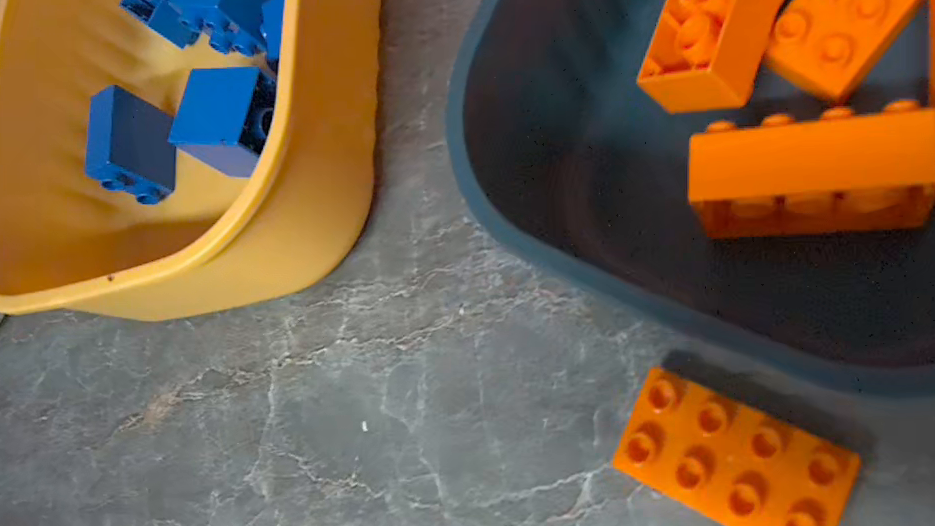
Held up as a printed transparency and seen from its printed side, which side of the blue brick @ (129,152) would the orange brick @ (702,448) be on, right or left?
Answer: Right.
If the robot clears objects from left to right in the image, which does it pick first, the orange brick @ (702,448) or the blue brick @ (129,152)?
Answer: The blue brick.
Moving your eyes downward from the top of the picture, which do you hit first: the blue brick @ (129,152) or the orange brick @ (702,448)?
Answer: The blue brick.
